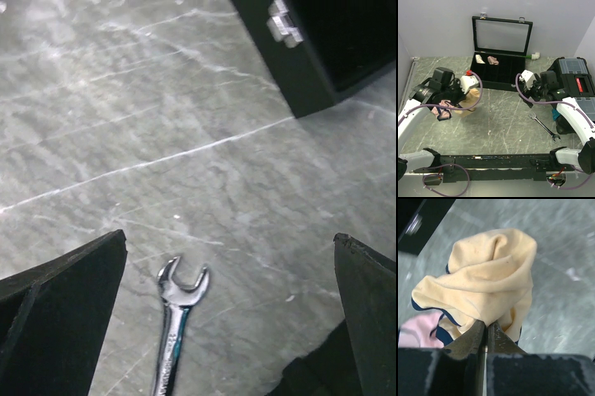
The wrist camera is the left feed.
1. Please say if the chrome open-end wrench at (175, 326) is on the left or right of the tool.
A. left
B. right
A
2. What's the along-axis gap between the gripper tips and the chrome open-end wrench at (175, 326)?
0.029 metres.
